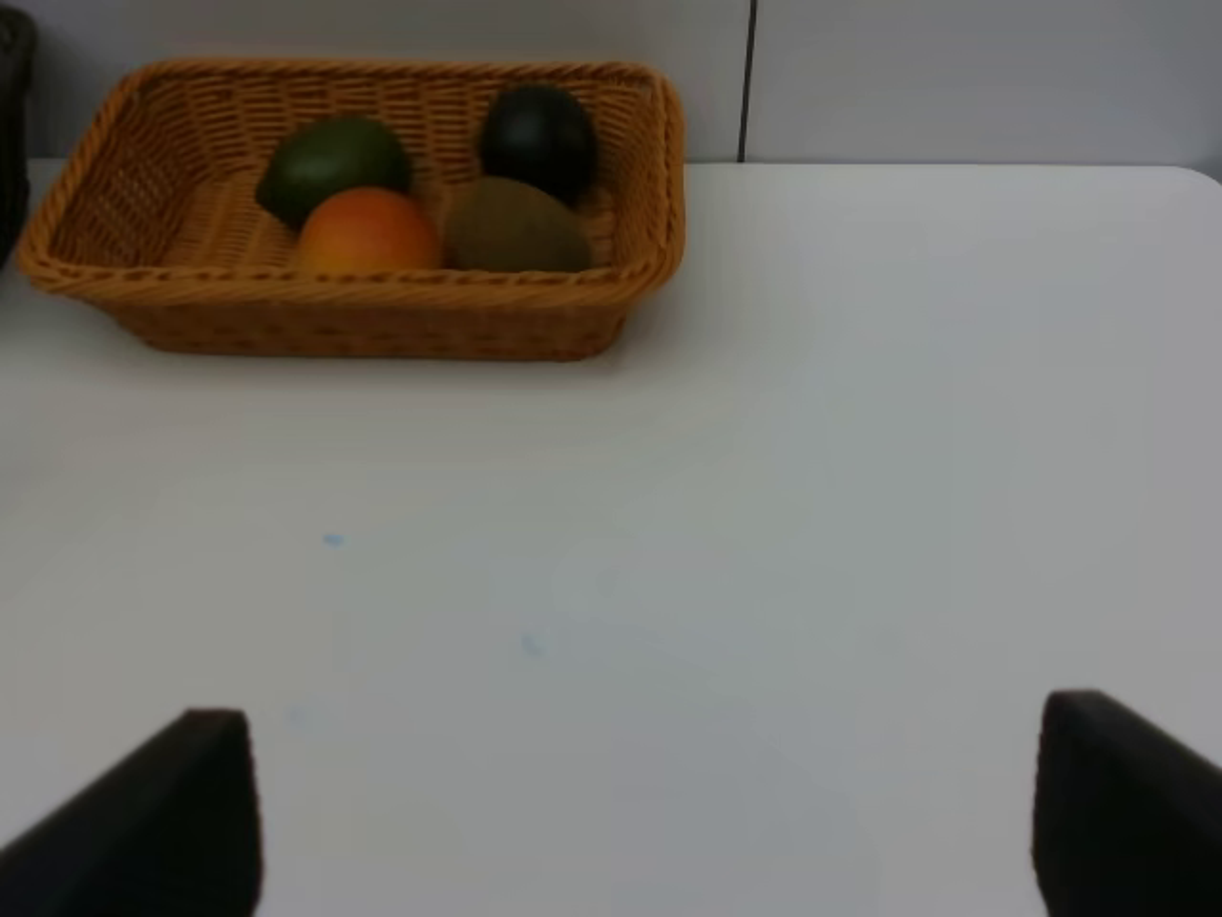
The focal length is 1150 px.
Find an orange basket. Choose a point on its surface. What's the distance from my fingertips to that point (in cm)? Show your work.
Where the fingertips would meet: at (655, 762), depth ≈ 12.0 cm
Orange basket: at (365, 316), depth ≈ 51.1 cm
Forward = object depth − fingertip depth = 51.1 − 12.0 = 39.1 cm
Right of the fingertips ≈ -11.3 cm
Down from the fingertips ≈ -9.7 cm
Distance = √(forward² + right² + down²) = √(39.1² + (-11.3)² + (-9.7)²) = 41.8 cm
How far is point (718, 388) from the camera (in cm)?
53.1
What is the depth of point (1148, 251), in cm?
58.9
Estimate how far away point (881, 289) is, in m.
0.575
